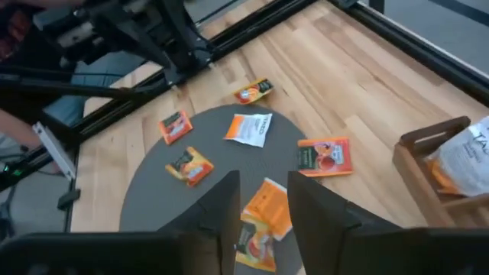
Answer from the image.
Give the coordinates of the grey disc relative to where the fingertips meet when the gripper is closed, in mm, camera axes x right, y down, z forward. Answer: (-160, 89, 345)
